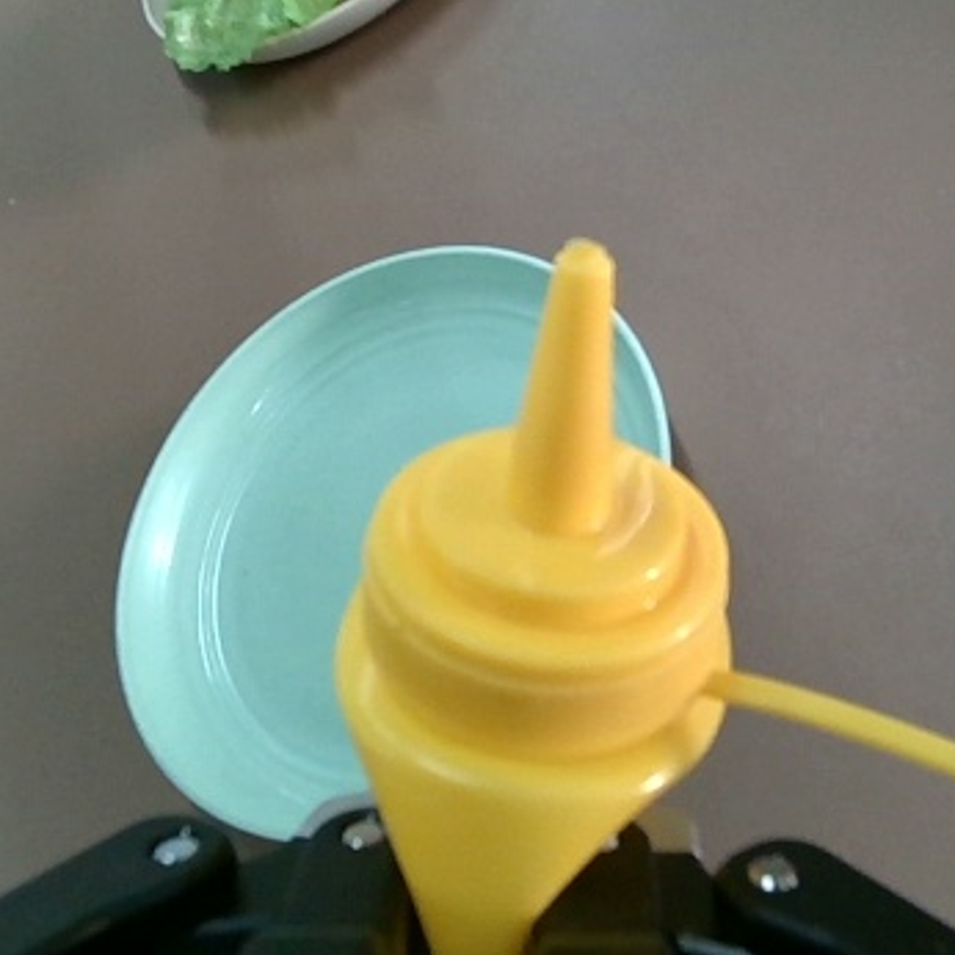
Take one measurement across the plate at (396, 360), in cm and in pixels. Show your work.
True size ≈ 18.9 cm
Opposite edges: (191, 799), (407, 255)
Size in the image = √((407 - 191)² + (799 - 255)²) = 585 px
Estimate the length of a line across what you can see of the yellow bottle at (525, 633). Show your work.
True size ≈ 4.1 cm
Opposite edges: (370, 532), (702, 749)
Size in the image = √((702 - 370)² + (749 - 532)²) = 397 px
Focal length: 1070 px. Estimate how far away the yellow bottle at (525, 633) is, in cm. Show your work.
Depth = focal length · true size / size in the image = 1070 · 4.1 / 397 = 11.1 cm
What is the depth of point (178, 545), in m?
0.370
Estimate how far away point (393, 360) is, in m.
0.387
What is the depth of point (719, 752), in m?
0.288
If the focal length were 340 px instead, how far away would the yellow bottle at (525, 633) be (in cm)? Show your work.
Depth = focal length · true size / size in the image = 340 · 4.1 / 397 = 3.5 cm
